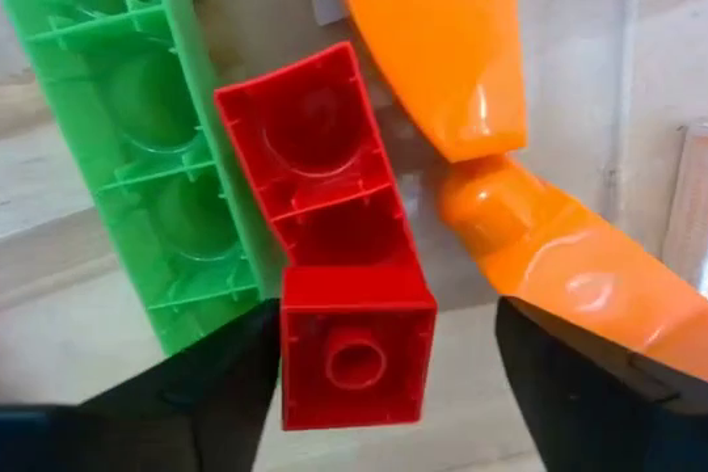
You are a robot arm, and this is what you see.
- How wide does the hand have to open to take the small red plastic block? Report lengths in centimetres. Write numbers in words.
- Three centimetres.
- distance camera the small red plastic block
Report lengths in centimetres. Write numbers in words.
- Eight centimetres.
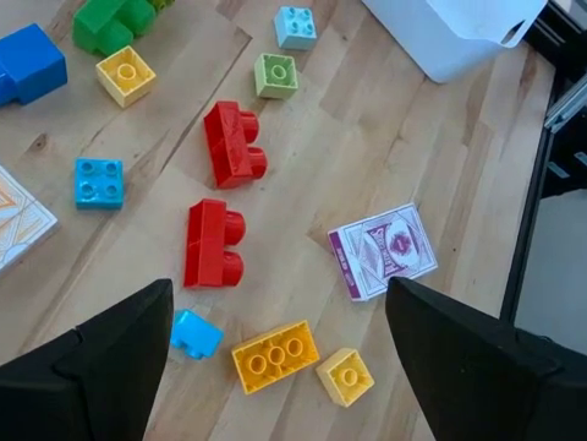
- How wide does the hand have to open to take the yellow block? Report lengths in centimetres. Write numbers in words.
- Three centimetres.
- distance camera the yellow block
Report lengths in centimetres. Write numbers in words.
- Thirty centimetres.
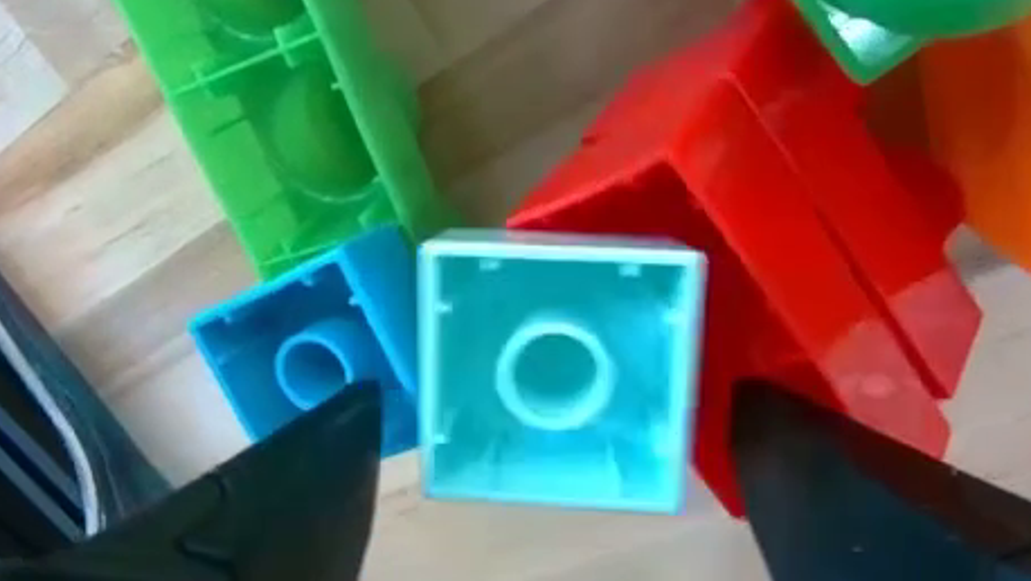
- How wide does the hand have to open to take the light teal block? Report lengths in centimetres. Write numbers in words.
- Three centimetres.
- distance camera the light teal block
Report lengths in centimetres. Write numbers in words.
- Nine centimetres.
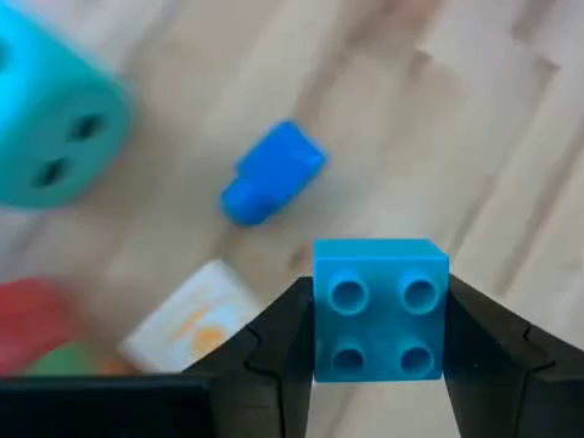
- How wide does the hand have to open to take the small darker-blue plastic block near [271, 173]? Report lengths in centimetres. Write numbers in words.
- Three centimetres.
- distance camera the small picture card
Report lengths in centimetres. Write numbers in words.
- Twenty-one centimetres.
